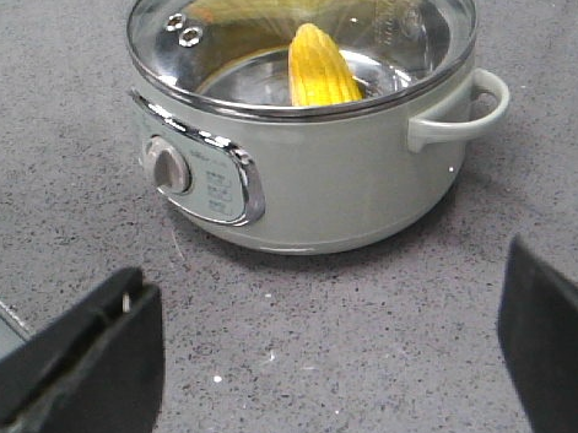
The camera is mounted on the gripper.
Centering the tool tip on the pot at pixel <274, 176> calls for a sideways translation of 29 millimeters left.
The forward distance from the fingertips along the tool axis to the lid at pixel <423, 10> is 362 millimeters.
Centering the claw on the lid means moving it 76 millimeters right and 3 millimeters up.
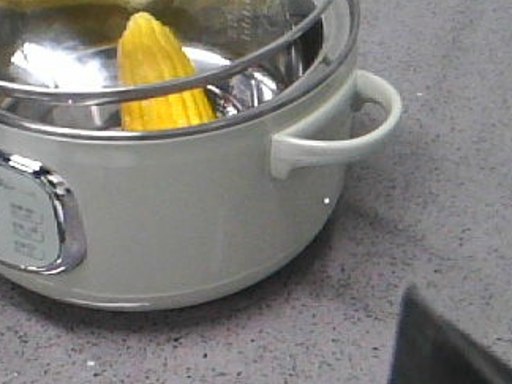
Centering the tool tip on the pot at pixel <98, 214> calls for a sideways translation of 29 millimeters left.
The forward distance from the fingertips along the tool axis to the corn at pixel <150, 54> is 351 millimeters.
